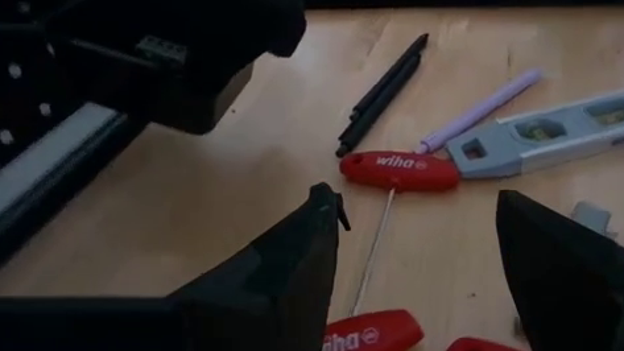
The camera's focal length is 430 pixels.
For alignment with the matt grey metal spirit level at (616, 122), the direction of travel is right.
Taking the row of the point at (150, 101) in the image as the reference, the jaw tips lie below it.
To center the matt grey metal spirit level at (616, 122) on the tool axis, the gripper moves 15.1 centimeters to the right and 3.3 centimeters down.
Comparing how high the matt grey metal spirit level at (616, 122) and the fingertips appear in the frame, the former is higher.
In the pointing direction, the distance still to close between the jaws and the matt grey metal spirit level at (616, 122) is 17.5 centimeters.
